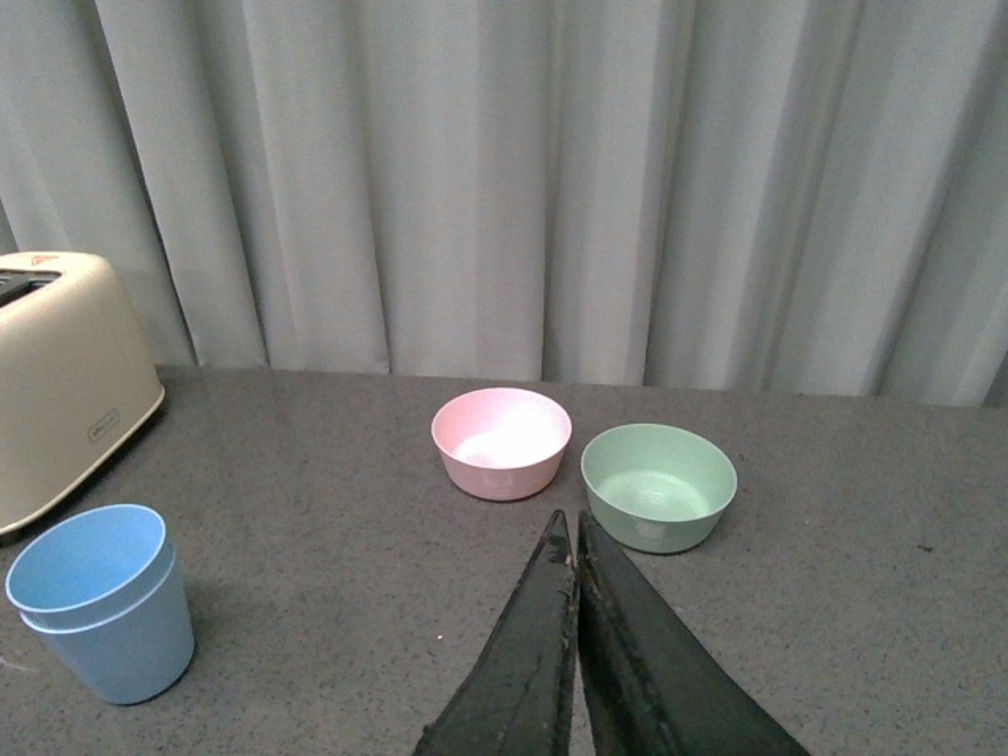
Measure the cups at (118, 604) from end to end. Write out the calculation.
True size ~ 11.5 cm
Edge pixels: (59, 523), (174, 681)
Apparent size = sqrt((174 - 59)**2 + (681 - 523)**2) = 195 px
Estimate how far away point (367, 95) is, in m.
0.569
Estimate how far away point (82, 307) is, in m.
0.524
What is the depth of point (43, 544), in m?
0.349
